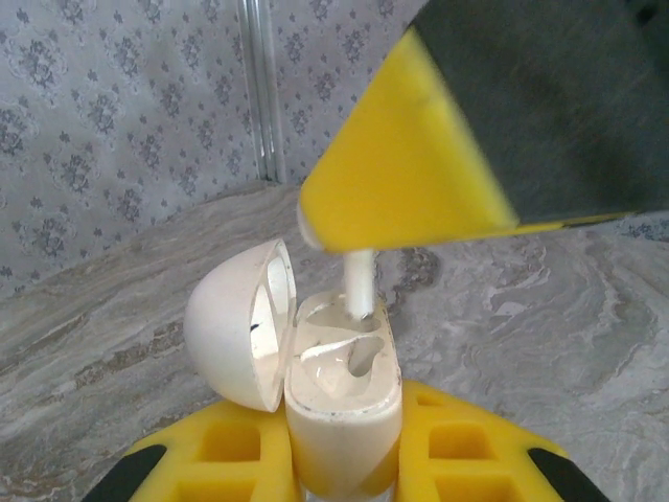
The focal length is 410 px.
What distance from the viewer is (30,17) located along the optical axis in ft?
1.477

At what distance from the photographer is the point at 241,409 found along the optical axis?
0.073 meters

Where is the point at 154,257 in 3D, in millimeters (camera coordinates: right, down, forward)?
(-237, 8, 522)

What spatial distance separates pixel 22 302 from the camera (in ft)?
1.449

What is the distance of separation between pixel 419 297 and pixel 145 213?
44.1cm

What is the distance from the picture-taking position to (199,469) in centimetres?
5.8

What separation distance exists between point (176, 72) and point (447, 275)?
19.98 inches

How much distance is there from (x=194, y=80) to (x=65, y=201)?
283 millimetres

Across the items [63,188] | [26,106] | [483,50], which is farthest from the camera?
[63,188]

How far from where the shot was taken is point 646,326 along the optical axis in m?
0.373

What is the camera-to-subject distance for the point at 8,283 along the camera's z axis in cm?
47.7

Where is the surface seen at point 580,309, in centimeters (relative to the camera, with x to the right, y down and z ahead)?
(23.7, 5.6, 40.0)

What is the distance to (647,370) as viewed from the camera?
0.327 metres

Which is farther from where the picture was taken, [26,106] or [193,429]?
[26,106]

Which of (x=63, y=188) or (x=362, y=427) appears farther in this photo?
(x=63, y=188)

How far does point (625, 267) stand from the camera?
0.466 meters

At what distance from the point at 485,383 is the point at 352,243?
0.949 ft

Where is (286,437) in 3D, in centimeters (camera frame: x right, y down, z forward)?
(-0.8, 3.0, 6.6)

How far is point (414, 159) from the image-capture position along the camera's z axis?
0.215 feet

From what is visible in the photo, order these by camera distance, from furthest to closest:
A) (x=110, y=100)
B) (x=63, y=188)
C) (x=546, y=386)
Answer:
(x=110, y=100) → (x=63, y=188) → (x=546, y=386)

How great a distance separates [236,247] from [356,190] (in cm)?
48.8

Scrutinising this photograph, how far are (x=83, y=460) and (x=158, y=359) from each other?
97 mm

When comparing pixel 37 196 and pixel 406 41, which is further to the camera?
pixel 37 196
